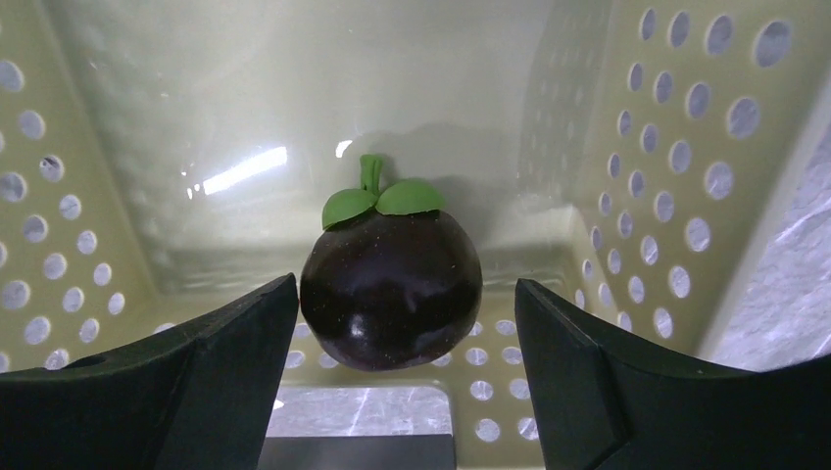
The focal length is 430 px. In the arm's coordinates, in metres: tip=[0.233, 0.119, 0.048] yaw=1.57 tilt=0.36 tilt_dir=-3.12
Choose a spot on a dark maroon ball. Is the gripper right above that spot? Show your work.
Dark maroon ball: pixel (390, 278)
Going straight down, the gripper lands at: (406, 286)
Offset right in the picture: about -0.003 m
Offset up in the picture: about 0.015 m
Picture right, in the arm's axes = (cos(yaw), sin(yaw)) = (cos(1.57), sin(1.57)) = (0.001, 1.000)
Picture up, in the arm's axes = (-sin(yaw), cos(yaw)) = (-1.000, 0.001)
Move = offset right * picture right + offset up * picture up = -0.003 * (0.001, 1.000) + 0.015 * (-1.000, 0.001) = (-0.015, -0.003) m
Target = tip + move = (0.233, 0.119) + (-0.015, -0.003) = (0.218, 0.116) m
Length of the move = sqrt((-0.015)^2 + (-0.003)^2) = 0.015 m
Lined up (within 0.02 m)? 0.015 < 0.02, so yes
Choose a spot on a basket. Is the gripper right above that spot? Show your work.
Basket: pixel (610, 122)
Going straight down, the gripper lands at: (406, 286)
Offset right in the picture: about 0.073 m
Offset up in the picture: about 0.050 m
Picture right, in the arm's axes = (cos(yaw), sin(yaw)) = (cos(1.57), sin(1.57)) = (0.001, 1.000)
Picture up, in the arm's axes = (-sin(yaw), cos(yaw)) = (-1.000, 0.001)
Move = offset right * picture right + offset up * picture up = 0.073 * (0.001, 1.000) + 0.050 * (-1.000, 0.001) = (-0.050, 0.073) m
Target = tip + move = (0.233, 0.119) + (-0.050, 0.073) = (0.183, 0.192) m
Length of the move = sqrt((-0.050)^2 + 0.073^2) = 0.088 m
Lined up (within 0.02 m)? 0.088 >= 0.02, so no
